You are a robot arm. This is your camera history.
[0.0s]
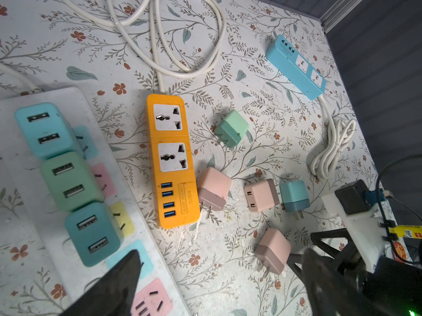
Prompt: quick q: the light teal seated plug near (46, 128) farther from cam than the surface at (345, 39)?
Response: No.

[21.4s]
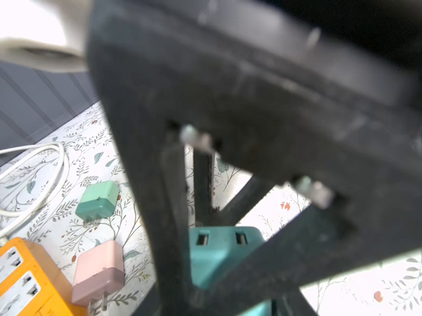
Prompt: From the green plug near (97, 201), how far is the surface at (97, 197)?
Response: 0.007 m.

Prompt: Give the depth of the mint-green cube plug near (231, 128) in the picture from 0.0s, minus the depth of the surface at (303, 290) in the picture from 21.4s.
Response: 0.112 m.

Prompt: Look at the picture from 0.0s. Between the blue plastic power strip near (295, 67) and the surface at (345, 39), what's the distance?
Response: 0.369 m.

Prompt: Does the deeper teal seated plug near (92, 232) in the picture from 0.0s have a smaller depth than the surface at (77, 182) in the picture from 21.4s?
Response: Yes.

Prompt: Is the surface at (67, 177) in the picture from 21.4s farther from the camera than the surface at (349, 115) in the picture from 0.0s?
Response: No.

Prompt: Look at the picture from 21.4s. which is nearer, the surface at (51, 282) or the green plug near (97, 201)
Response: The surface at (51, 282).

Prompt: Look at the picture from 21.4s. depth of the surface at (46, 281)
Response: 0.193 m.

